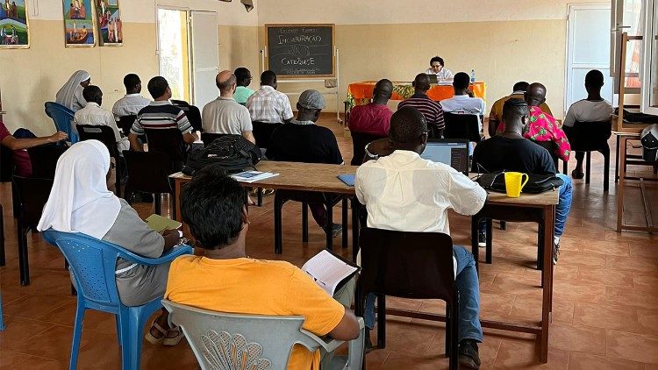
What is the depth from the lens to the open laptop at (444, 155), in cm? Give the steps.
Edge pixels: (425, 145), (470, 163)
Physical size across the view ≈ 24.6 cm
Size in pixels = √((470 - 425)² + (163 - 145)²) = 48 px
Focal length ≈ 750 px
Distance from the camera = focal length × physical size / size in pixels = 750 × 24.6 / 48 = 384.4 cm
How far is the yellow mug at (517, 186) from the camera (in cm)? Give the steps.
Edge pixels: (516, 172), (516, 197)
Physical size across the view ≈ 11.6 cm
Size in pixels = 197 - 172 = 25 px
Distance from the camera = focal length × physical size / size in pixels = 750 × 11.6 / 25 = 348.0 cm
